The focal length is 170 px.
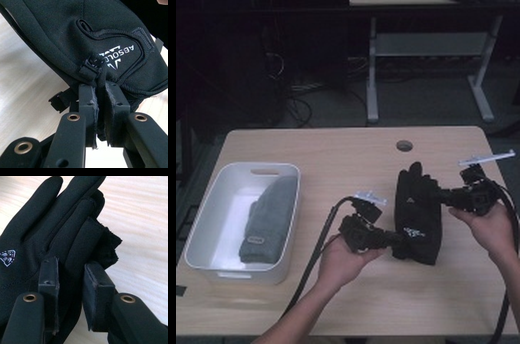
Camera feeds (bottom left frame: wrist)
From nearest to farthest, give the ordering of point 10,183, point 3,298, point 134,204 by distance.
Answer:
point 3,298, point 134,204, point 10,183

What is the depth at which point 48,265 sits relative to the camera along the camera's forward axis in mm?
88

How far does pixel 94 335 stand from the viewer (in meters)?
0.194

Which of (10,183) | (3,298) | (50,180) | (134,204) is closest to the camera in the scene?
(3,298)

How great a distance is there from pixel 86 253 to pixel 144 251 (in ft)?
0.512

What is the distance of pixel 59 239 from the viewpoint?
0.099 m

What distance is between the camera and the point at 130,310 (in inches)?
2.64

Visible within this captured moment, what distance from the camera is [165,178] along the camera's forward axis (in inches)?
11.33

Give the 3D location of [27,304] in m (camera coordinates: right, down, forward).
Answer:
(-0.022, 0.018, 0.063)

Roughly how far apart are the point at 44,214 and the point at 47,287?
0.212ft

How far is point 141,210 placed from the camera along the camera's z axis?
0.872 ft

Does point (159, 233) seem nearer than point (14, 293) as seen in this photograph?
No

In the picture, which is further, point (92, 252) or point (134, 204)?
point (134, 204)

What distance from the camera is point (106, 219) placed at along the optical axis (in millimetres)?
268

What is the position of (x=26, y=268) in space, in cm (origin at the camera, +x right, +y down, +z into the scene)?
(-3.6, 0.5, 10.2)

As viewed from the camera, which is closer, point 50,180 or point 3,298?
point 3,298

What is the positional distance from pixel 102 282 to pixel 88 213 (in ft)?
0.149

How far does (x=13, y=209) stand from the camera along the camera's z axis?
313 millimetres

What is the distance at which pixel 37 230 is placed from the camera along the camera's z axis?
0.370 ft

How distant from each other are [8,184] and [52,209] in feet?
1.030

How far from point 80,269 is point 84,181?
5.5 cm

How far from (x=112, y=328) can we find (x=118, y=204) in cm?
24.0

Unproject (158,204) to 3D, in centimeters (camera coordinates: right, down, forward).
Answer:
(10.5, -8.0, 26.6)
